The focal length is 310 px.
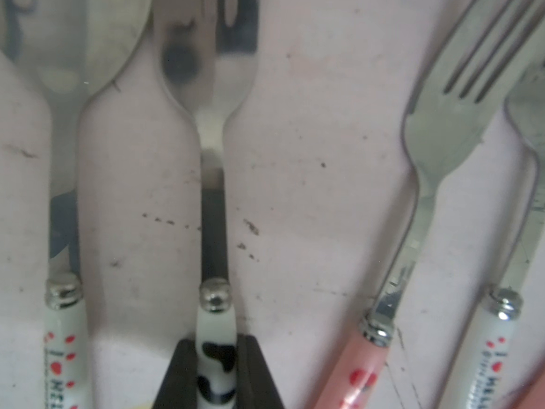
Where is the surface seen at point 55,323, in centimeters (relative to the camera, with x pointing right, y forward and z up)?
(-5.5, 7.4, -2.8)

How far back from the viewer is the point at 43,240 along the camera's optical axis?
0.074 metres

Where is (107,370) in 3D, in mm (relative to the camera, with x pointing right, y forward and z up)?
(-51, 93, -48)

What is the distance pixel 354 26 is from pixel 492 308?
9.1cm

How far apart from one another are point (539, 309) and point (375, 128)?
0.089 m

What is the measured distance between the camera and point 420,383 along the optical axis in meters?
0.128

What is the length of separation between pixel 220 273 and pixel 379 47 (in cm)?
6.7

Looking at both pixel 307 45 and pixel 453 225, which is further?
pixel 453 225

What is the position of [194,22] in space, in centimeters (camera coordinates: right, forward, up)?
(-1.7, 6.3, 3.7)

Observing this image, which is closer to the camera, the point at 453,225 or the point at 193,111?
the point at 193,111

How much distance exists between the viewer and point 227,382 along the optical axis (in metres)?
0.086

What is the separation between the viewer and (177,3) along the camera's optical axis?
61mm

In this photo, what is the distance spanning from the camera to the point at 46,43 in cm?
5.6

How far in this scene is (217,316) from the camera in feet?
0.276

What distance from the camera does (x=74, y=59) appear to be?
0.194 feet

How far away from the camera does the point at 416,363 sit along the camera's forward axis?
12.4 centimetres

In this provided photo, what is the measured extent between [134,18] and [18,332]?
8.6cm

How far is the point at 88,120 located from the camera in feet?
0.218

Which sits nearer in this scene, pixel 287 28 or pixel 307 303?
pixel 287 28

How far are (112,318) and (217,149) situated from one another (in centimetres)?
5.6

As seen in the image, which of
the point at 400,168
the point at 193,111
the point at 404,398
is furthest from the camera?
the point at 404,398

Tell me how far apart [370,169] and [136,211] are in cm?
6.3

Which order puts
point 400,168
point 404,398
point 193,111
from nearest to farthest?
point 193,111
point 400,168
point 404,398
